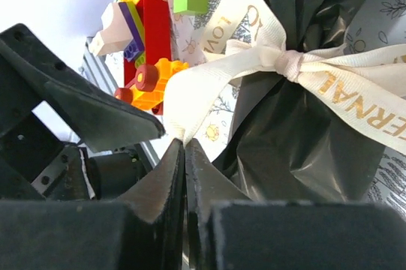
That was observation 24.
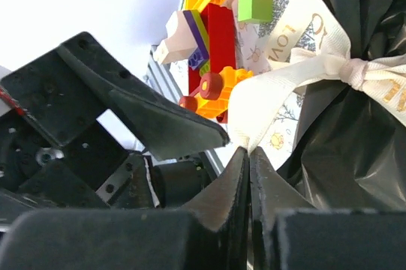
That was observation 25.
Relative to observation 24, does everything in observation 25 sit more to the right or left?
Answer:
Right
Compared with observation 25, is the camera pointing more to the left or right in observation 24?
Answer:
Right
